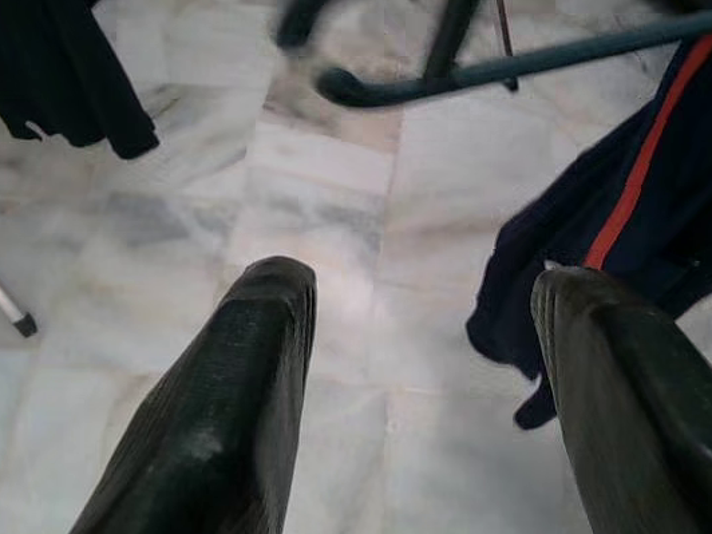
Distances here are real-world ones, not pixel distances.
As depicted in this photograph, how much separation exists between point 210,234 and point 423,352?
1.464 ft

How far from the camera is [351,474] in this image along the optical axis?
2.667ft

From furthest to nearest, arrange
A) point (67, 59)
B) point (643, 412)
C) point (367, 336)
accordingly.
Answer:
point (367, 336) > point (67, 59) > point (643, 412)

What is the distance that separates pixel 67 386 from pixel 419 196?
0.683 m

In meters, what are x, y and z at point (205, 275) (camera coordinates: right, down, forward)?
(-0.264, 0.013, 0.966)

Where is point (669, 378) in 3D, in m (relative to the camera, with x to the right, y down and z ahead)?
(0.037, 0.013, 0.061)

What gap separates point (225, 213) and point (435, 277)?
1.363ft

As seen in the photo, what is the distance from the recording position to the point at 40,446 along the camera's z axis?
84.1 centimetres

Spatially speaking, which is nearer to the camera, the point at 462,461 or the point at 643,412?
the point at 643,412

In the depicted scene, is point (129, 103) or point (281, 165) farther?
point (281, 165)

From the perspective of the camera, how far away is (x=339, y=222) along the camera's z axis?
1014 mm

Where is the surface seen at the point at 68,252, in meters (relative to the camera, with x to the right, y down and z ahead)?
(-0.516, -0.028, 0.998)

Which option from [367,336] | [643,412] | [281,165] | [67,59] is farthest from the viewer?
[281,165]

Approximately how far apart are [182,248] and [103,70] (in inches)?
14.37

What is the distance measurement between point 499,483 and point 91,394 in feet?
2.125

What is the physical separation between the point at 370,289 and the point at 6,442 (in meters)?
0.601

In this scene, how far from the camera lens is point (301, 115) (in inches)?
45.51

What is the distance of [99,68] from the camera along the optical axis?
0.702 m

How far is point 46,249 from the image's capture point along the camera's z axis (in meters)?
1.003

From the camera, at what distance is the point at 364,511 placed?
791mm

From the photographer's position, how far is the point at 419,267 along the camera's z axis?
0.961 meters

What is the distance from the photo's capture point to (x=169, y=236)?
1010 mm

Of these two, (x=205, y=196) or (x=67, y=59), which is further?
(x=205, y=196)
